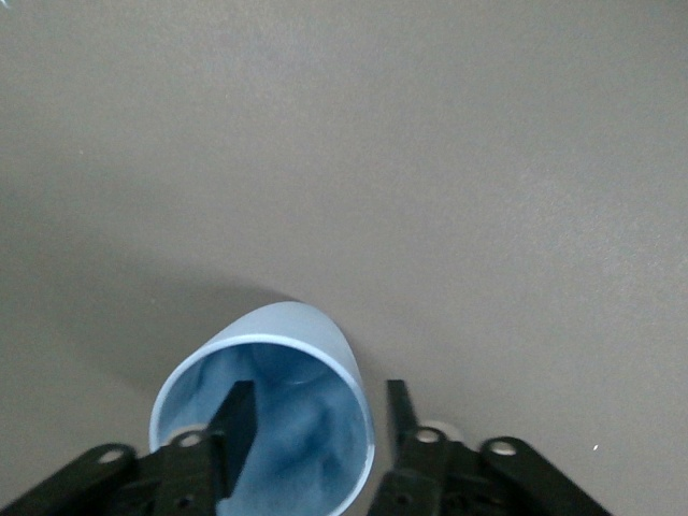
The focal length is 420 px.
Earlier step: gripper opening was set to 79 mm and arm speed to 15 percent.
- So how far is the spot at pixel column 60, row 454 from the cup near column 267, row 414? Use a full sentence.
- The actual distance between the spot at pixel column 60, row 454 and the cup near column 267, row 414 is close to 14.9 centimetres.
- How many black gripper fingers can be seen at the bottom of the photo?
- two
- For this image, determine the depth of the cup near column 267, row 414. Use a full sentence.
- The z-distance from the camera to the cup near column 267, row 414 is 20.5 centimetres.
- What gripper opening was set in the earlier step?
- 79 mm
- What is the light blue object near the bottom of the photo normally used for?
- holding drinks
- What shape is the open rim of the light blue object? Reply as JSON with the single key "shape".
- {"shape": "round"}
